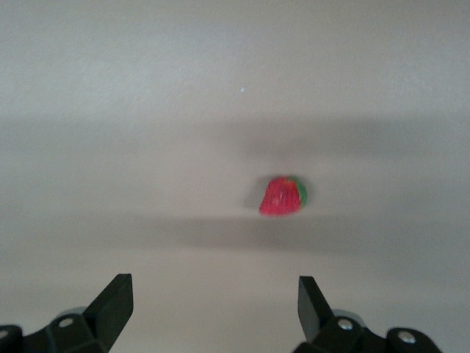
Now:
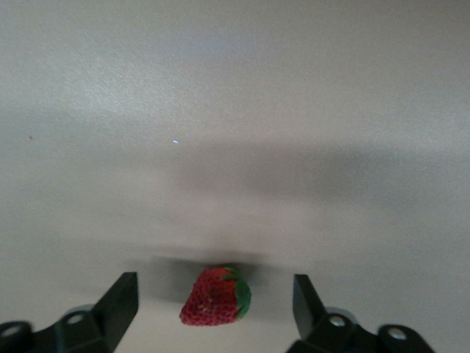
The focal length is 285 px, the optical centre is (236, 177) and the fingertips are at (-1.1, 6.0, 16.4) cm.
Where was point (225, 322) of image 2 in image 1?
[291, 210]
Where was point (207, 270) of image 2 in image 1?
[274, 179]
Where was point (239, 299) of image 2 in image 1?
[300, 193]
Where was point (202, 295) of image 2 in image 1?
[274, 193]
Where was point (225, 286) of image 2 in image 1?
[289, 186]
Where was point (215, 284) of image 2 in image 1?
[282, 185]
